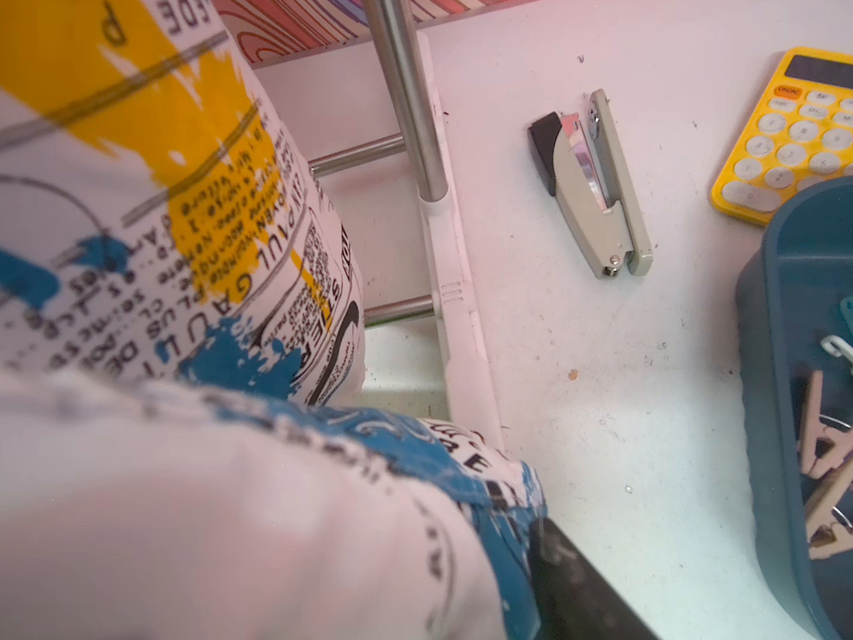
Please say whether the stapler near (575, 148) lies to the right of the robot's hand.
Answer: Yes
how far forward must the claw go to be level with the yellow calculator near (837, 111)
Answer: 26.0 centimetres
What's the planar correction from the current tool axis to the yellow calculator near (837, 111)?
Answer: Right: 32.1 centimetres and up: 8.5 centimetres
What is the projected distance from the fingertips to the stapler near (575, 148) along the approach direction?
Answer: 28.7 centimetres
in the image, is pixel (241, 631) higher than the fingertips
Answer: No
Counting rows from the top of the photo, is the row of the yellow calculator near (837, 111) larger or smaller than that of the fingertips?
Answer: Smaller
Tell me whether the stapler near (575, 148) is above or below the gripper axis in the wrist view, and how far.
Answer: Up: 6.0 centimetres
